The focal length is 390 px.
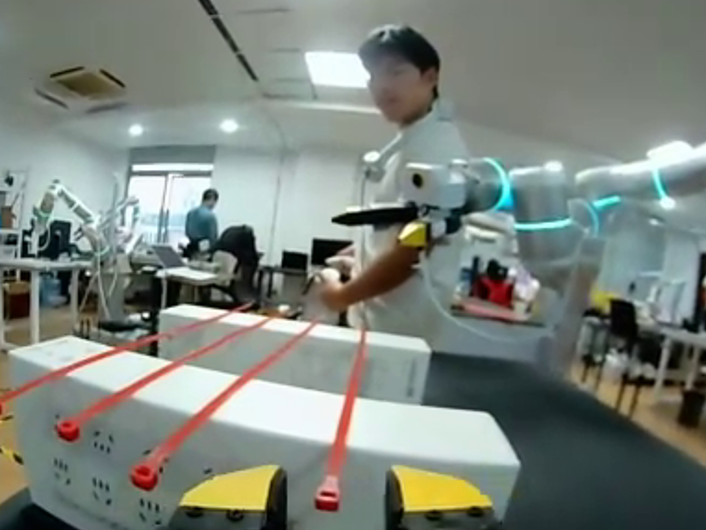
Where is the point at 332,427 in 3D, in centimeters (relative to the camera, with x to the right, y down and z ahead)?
(-0.9, 7.0, 16.0)

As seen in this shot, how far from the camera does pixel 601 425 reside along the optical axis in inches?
18.35

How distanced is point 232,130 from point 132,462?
5116 mm

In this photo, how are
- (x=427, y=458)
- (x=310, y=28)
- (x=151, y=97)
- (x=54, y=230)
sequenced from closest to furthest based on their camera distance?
(x=427, y=458)
(x=310, y=28)
(x=54, y=230)
(x=151, y=97)

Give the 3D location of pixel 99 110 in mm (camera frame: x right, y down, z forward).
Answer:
(-2965, -1920, 3698)

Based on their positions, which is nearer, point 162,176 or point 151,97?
point 151,97

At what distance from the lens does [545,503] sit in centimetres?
27.0

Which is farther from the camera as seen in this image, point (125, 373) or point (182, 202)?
point (182, 202)

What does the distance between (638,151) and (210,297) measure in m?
4.82

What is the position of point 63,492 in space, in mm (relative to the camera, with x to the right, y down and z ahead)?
(-172, 130, 156)

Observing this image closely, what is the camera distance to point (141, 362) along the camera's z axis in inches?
7.96

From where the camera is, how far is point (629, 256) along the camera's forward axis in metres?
4.69

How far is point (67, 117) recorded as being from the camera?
3.77 metres

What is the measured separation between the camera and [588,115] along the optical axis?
3168 mm

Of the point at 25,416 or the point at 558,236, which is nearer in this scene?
the point at 25,416

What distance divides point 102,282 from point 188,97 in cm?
239.1

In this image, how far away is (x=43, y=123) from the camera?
143.47 inches

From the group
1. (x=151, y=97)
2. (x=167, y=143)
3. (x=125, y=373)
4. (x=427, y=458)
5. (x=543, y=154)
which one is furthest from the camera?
(x=167, y=143)

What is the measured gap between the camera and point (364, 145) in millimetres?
4996

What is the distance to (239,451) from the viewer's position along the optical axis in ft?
0.48

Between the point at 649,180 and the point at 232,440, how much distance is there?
934 mm

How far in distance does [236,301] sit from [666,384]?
507.7 cm

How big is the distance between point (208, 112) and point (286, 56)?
4.959 feet
